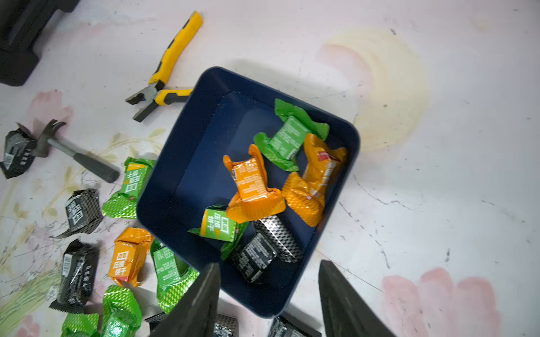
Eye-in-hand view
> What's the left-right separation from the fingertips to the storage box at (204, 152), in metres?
0.088 metres to the left.
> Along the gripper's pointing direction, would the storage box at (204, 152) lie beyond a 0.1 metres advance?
Yes.
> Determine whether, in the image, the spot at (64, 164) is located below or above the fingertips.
Above.
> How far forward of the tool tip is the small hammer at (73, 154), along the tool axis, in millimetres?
Around 206 millimetres.
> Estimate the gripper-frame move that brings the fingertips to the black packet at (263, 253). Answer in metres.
0.005 metres to the left, 0.089 metres down and 0.085 metres forward.
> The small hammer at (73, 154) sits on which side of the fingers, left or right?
Left.
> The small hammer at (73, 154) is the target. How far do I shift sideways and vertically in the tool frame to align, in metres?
0.305 metres to the left and 0.030 metres down.
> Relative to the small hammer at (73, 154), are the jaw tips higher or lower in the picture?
Lower.
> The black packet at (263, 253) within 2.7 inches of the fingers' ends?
No.
